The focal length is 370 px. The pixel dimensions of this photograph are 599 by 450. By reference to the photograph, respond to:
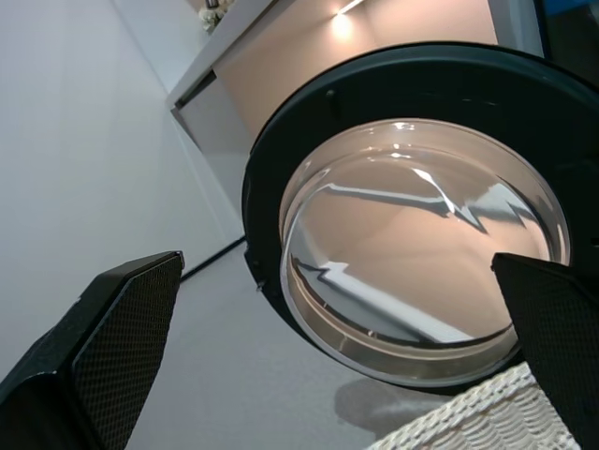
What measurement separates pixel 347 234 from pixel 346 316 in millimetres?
100

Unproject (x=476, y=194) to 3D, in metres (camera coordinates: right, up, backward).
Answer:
(0.153, 0.030, -0.313)

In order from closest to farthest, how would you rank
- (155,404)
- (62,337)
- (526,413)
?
(62,337) → (526,413) → (155,404)

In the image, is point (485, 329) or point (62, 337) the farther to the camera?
point (485, 329)

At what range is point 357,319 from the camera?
41.2 cm

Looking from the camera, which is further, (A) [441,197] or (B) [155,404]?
(B) [155,404]

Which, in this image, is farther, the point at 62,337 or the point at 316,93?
the point at 316,93

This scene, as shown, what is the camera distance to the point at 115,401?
0.072m

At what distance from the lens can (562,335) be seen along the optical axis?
0.293 ft

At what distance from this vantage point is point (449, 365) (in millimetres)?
361

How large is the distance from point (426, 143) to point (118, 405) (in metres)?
0.300

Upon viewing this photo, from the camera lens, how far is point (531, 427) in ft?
0.863

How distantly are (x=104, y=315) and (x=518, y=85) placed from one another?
310 mm

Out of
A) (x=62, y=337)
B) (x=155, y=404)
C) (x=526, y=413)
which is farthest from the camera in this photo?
(x=155, y=404)

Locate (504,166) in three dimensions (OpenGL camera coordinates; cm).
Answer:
(17.0, 5.2, -29.9)

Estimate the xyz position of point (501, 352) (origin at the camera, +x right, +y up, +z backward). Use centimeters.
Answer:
(17.9, -10.9, -32.1)

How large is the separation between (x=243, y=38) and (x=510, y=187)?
0.625 meters

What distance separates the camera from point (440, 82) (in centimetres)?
28.8

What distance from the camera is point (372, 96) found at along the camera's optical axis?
12.33 inches

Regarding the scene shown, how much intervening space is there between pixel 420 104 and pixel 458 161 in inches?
2.27

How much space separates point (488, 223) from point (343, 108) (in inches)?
6.39

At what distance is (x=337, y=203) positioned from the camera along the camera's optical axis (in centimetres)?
37.0

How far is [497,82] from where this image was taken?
0.901 feet
